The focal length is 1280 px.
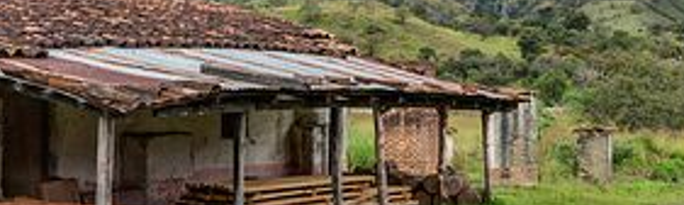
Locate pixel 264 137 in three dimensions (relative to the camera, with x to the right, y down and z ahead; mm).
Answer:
(-1123, 509, 18415)

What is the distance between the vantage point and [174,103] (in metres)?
11.2

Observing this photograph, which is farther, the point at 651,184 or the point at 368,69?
the point at 651,184

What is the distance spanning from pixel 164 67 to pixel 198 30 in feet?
12.9

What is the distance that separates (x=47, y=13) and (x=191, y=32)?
7.05 feet

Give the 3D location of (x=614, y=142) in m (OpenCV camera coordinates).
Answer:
(6.69, 0.99, 32.56)

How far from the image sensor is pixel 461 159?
27757 mm

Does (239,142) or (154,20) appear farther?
(154,20)

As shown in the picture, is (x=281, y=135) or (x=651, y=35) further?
(x=651, y=35)

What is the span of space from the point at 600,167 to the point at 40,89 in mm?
18795

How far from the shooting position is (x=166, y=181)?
53.0 ft

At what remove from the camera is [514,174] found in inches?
1038

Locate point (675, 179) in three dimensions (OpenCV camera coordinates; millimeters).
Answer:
(7280, 1686, 29110)

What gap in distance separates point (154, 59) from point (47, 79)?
10.5 feet

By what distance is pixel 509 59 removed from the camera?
184ft

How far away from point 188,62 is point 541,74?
39.6 m

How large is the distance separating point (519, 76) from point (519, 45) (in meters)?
9.18

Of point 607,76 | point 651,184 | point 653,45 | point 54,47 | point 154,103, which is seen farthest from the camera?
point 653,45

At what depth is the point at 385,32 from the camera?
200ft

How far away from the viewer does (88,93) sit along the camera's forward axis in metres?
11.0

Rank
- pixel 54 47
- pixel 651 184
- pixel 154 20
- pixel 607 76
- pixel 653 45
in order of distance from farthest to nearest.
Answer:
1. pixel 653 45
2. pixel 607 76
3. pixel 651 184
4. pixel 154 20
5. pixel 54 47

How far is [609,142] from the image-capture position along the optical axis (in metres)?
28.4

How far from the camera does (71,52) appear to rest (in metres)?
14.3
